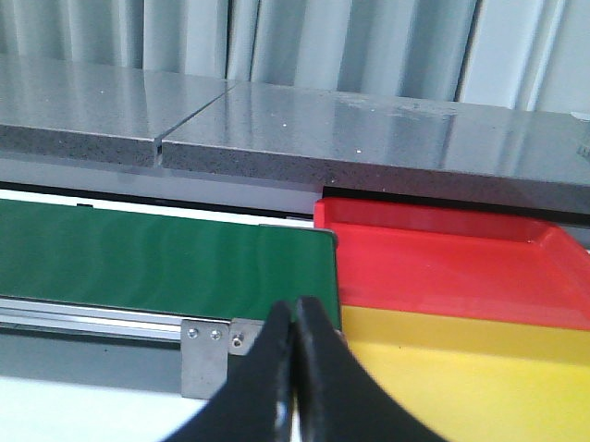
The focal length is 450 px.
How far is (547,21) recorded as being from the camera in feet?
3.535

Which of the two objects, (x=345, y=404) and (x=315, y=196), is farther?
(x=315, y=196)

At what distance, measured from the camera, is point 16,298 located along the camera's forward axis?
12.27 inches

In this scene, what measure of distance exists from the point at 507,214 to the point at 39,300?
55.2 centimetres

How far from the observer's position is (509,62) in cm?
112.2

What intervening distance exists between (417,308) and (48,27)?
1.268m

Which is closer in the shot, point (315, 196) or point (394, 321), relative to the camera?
point (394, 321)

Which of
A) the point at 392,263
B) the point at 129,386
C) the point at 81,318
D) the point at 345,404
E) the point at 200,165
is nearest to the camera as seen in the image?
the point at 345,404

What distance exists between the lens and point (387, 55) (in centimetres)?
119.5

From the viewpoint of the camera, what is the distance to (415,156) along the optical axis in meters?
0.628

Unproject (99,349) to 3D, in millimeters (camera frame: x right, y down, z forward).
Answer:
(-157, 104, 371)

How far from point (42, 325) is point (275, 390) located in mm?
299

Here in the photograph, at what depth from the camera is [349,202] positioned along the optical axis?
24.11 inches

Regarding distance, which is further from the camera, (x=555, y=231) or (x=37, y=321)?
(x=555, y=231)

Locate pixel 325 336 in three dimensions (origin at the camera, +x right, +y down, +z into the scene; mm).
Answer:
(6, 23, 93)

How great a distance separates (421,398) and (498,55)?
1020mm

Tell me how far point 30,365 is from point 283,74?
1037mm

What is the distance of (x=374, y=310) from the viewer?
40.3 cm

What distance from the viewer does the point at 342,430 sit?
6.3cm

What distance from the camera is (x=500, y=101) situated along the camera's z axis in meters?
1.159

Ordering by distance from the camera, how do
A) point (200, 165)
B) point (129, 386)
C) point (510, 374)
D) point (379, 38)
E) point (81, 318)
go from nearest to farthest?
1. point (81, 318)
2. point (129, 386)
3. point (510, 374)
4. point (200, 165)
5. point (379, 38)

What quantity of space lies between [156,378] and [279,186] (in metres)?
0.324

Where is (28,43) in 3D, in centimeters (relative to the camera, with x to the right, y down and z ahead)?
(-72.2, -47.9, 122.7)
